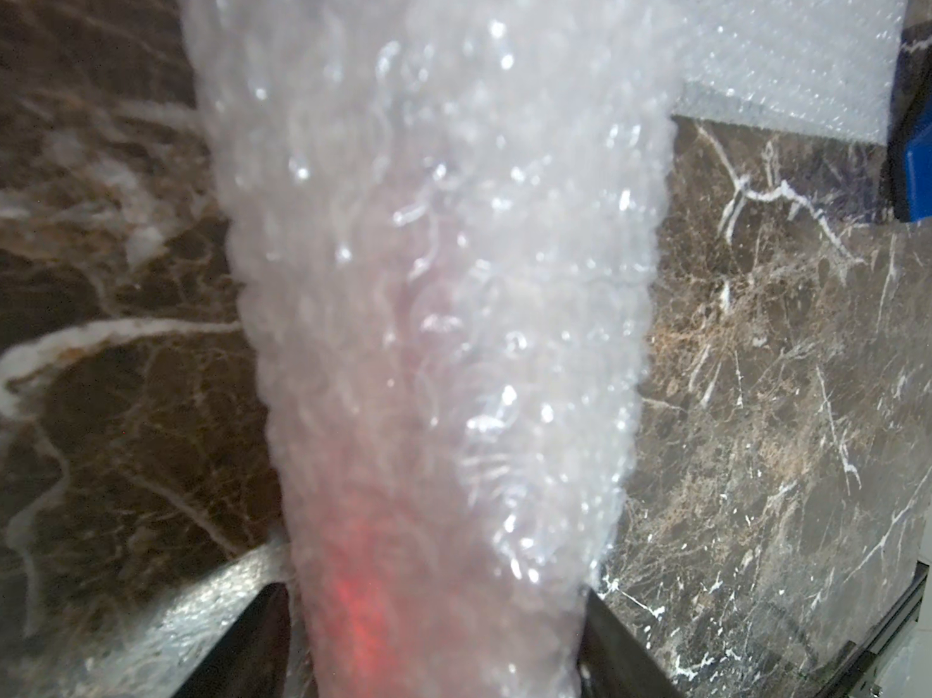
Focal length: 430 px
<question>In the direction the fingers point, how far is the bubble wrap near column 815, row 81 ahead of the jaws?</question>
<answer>Roughly 185 millimeters.</answer>
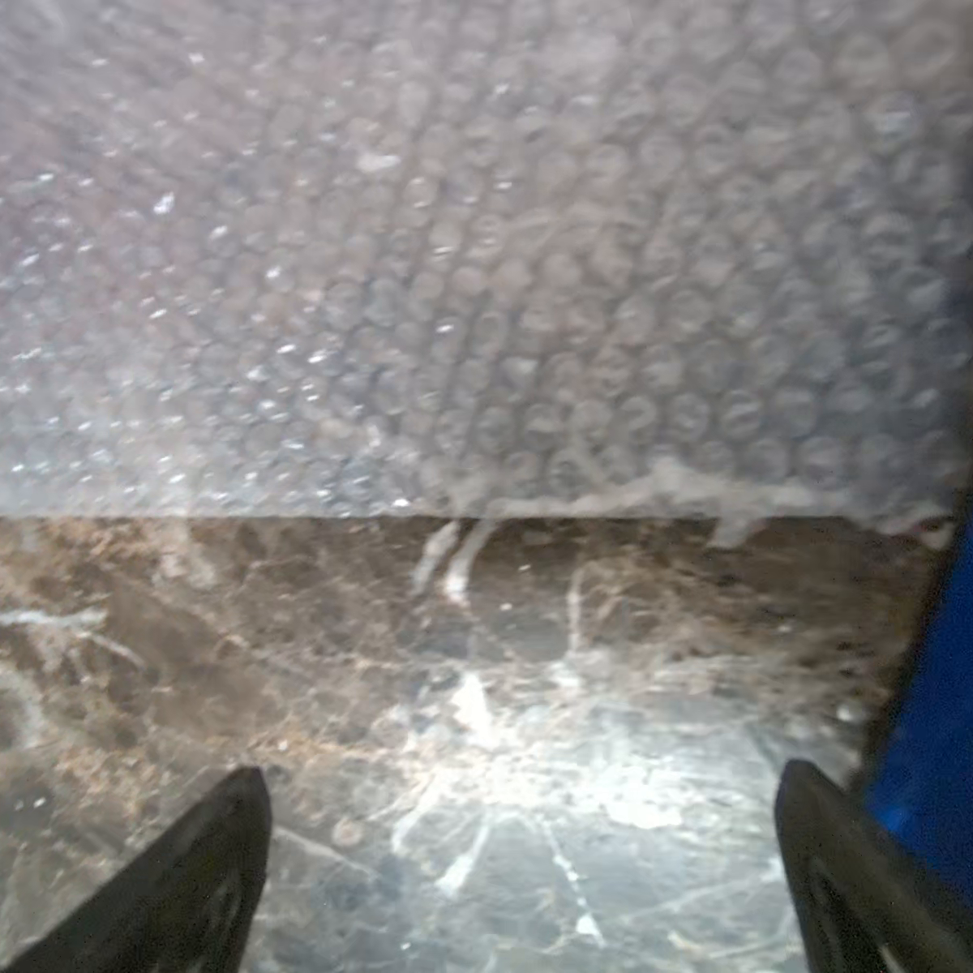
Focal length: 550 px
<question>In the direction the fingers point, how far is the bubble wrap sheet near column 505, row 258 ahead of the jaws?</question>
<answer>Roughly 65 millimeters.</answer>
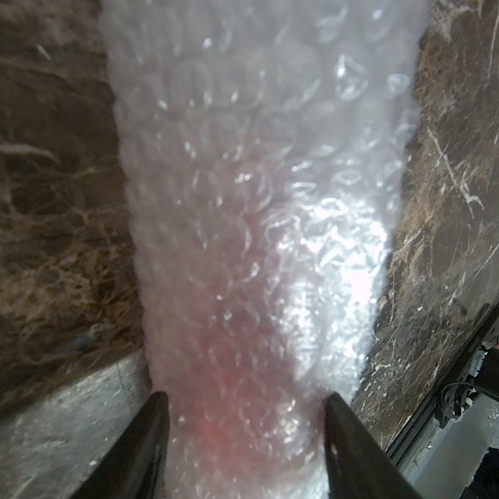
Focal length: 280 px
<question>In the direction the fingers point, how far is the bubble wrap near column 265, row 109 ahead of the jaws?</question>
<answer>Roughly 8 millimeters.</answer>
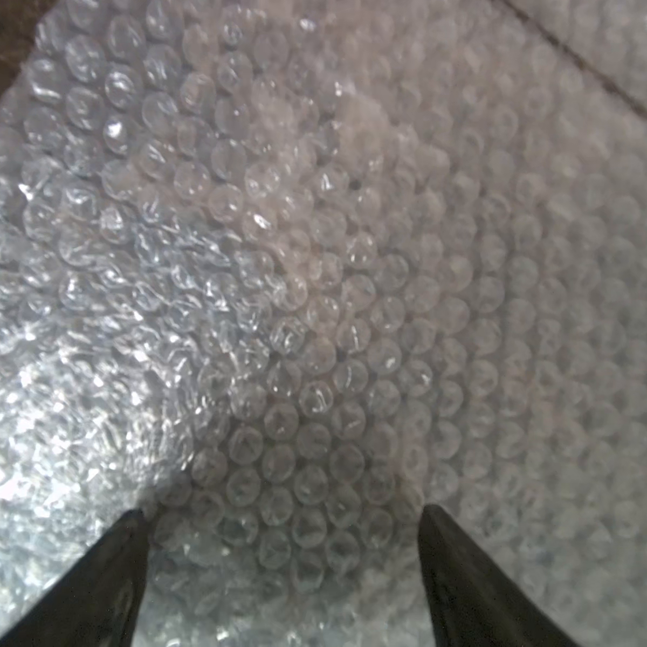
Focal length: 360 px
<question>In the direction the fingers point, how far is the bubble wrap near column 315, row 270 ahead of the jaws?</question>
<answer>Roughly 33 millimeters.</answer>
